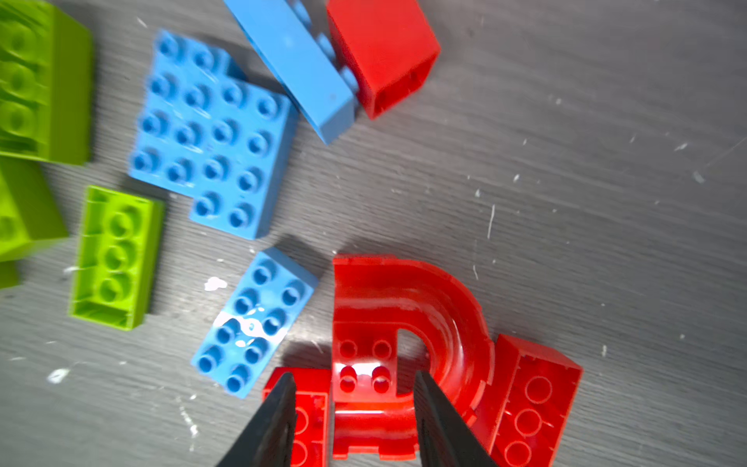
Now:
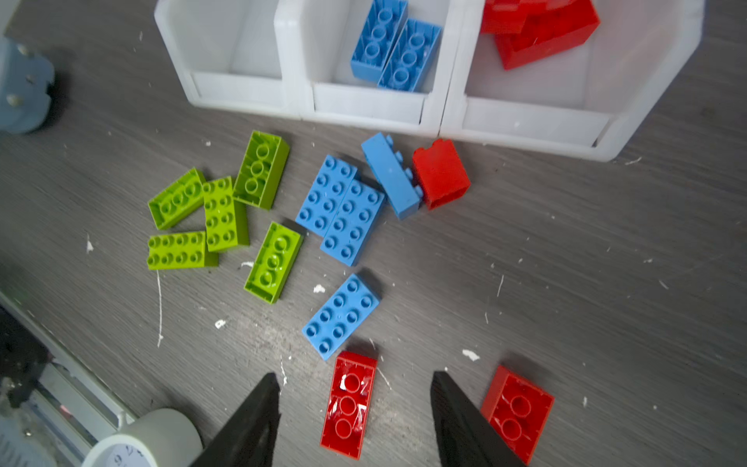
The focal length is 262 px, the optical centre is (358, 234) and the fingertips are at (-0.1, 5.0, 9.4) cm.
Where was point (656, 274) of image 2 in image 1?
[690, 165]
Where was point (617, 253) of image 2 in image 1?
[643, 142]
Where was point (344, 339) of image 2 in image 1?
[265, 360]
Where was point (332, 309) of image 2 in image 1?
[235, 318]
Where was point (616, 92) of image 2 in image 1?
out of view
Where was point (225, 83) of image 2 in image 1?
out of view
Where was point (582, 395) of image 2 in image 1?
[601, 344]
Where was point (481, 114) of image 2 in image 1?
out of view
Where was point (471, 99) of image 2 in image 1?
out of view
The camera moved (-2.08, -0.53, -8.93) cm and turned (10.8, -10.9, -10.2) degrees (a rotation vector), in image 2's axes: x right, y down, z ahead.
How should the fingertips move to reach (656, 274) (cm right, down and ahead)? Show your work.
Same point in image 1: (690, 165)
Lens distortion: small
With the camera's turn undone = (690, 165) rotated by (-10.8, 10.9, 10.2) degrees = (862, 285)
Parallax in x = 862 - 656 = 206 px
Pixels from centre = 862 - 358 = 504 px
Depth = (focal length * move right - pixels from centre * move ahead) / parallax = (262 * (-2.08) - 504 * (-8.93)) / 206 = (-544.96 - (-4500.72)) / 206 = 3955.76 / 206 = 19.2 cm
Right of the camera ≈ 22.0 cm
Down from the camera ≈ 2.7 cm
Offset = (right, down, depth) - fingertips = (22.0, 2.7, 19.2) - (-0.1, 5.0, 9.4) = (22.1, -2.3, 9.8) cm
If I closed now, would that point be between the fingertips? no
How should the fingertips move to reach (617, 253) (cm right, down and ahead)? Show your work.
Same point in image 1: (643, 142)
Lens distortion: small
With the camera's turn undone = (643, 142) rotated by (-10.8, 10.9, 10.2) degrees = (779, 245)
Parallax in x = 779 - 617 = 162 px
Pixels from centre = 779 - 358 = 421 px
Depth = (focal length * move right - pixels from centre * move ahead) / parallax = (262 * (-2.08) - 421 * (-8.93)) / 162 = (-544.96 - (-3759.53)) / 162 = 3214.57 / 162 = 19.8 cm
Right of the camera ≈ 19.7 cm
Down from the camera ≈ 1.3 cm
Offset = (right, down, depth) - fingertips = (19.7, 1.3, 19.8) - (-0.1, 5.0, 9.4) = (19.8, -3.7, 10.4) cm
If I closed now, would that point be between the fingertips? no
